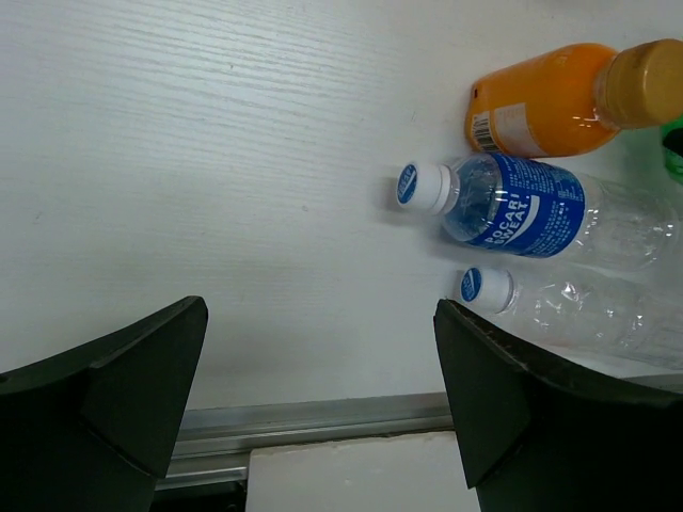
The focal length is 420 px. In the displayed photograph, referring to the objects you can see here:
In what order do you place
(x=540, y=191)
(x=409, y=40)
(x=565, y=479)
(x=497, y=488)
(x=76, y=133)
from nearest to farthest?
(x=565, y=479)
(x=497, y=488)
(x=76, y=133)
(x=540, y=191)
(x=409, y=40)

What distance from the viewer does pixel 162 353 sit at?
0.116 m

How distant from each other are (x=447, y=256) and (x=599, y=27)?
21.3 cm

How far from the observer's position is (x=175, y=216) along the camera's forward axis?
0.242 meters

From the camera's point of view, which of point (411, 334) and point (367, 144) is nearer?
point (367, 144)

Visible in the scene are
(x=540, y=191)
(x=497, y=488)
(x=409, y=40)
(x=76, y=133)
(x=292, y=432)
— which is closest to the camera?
(x=497, y=488)

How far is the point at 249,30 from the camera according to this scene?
9.40 inches

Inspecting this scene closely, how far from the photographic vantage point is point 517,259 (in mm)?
329

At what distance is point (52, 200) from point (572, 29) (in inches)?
14.48

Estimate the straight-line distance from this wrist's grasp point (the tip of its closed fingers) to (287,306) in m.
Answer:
0.127

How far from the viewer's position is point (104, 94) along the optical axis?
0.221 meters

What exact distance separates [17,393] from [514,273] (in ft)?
1.079

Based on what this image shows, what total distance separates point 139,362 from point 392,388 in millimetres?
239

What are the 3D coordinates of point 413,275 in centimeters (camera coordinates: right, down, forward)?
(5.7, 1.1, 30.1)

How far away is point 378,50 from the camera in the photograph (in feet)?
0.871

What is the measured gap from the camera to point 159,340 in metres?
0.114

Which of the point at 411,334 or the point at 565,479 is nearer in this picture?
the point at 565,479

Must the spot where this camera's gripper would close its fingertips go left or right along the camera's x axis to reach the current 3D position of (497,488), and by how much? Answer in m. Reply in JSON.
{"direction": "right", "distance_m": 0.042}

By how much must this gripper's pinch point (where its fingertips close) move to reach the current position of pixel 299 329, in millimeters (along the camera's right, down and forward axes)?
(-17, 29, 130)

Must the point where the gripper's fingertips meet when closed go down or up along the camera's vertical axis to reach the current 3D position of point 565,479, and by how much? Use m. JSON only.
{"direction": "down", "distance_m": 0.019}

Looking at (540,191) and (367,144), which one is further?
(367,144)

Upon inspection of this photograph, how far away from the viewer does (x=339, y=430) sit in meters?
0.307

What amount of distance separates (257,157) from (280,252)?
0.196 feet

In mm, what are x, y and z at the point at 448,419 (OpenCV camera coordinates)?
(93, 129, 336)

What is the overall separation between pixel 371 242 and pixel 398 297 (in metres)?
0.045

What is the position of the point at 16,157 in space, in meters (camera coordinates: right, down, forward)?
(-0.163, -0.053, 0.213)

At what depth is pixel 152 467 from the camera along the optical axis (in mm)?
109
